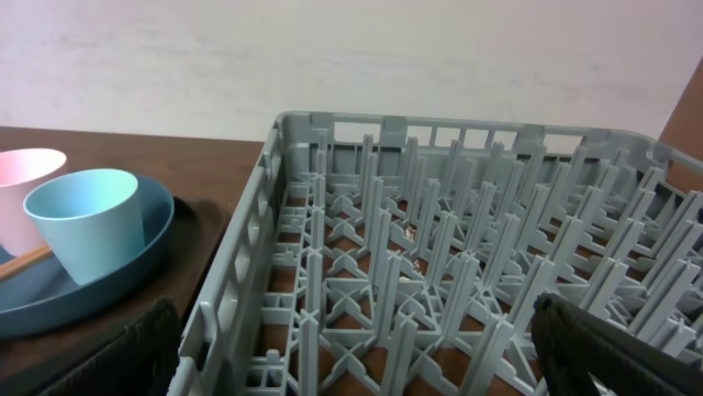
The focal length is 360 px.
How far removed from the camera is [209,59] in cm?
54.5

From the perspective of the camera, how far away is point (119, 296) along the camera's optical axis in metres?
0.295

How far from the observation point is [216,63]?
548mm

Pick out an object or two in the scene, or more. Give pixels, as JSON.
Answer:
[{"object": "rack", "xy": [439, 253]}]

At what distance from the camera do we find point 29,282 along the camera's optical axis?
307 millimetres

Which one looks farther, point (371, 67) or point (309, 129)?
point (371, 67)

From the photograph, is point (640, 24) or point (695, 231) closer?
point (695, 231)

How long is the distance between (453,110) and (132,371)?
578mm

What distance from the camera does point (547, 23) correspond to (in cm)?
51.5

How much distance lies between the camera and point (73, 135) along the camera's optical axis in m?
0.583

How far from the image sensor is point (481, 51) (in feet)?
1.755

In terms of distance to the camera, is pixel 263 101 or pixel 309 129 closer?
pixel 309 129

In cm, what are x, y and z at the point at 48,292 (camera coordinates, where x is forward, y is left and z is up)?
(29.9, 25.4, -8.1)

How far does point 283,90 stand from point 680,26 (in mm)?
593

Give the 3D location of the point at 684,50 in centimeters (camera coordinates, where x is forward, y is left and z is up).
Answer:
(53.0, -50.4, 21.9)

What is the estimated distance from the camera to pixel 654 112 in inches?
22.76

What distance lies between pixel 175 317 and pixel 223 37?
531 millimetres

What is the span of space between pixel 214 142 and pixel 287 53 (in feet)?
0.631
